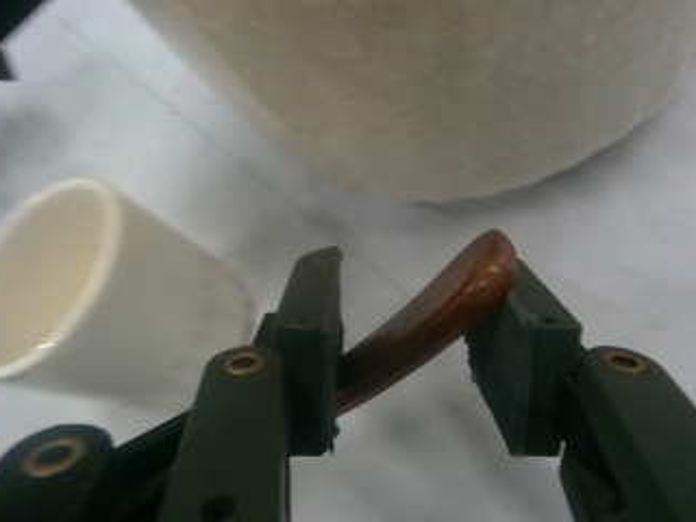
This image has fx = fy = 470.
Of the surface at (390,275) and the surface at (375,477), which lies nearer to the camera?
surface at (375,477)
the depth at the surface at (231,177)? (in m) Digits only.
0.227
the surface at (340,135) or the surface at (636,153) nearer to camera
surface at (340,135)
